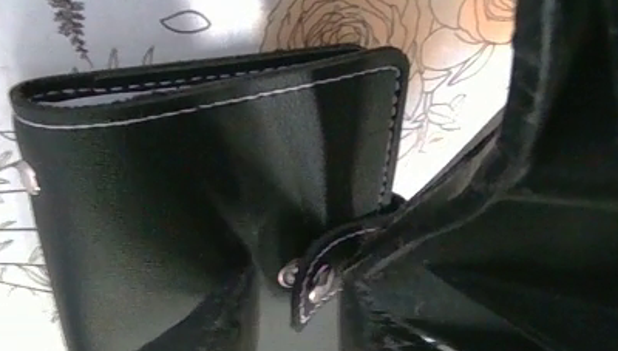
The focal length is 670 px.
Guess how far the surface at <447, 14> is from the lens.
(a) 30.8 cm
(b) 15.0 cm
(b) 15.0 cm

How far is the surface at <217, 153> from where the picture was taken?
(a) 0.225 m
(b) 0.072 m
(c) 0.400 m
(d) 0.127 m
(d) 0.127 m

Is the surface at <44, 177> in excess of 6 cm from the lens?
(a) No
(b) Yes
(b) Yes

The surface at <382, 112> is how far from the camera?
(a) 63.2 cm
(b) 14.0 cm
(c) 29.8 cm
(b) 14.0 cm

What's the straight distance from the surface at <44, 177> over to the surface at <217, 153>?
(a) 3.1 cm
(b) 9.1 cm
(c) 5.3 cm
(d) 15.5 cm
(a) 3.1 cm

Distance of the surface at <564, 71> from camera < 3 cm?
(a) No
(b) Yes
(a) No

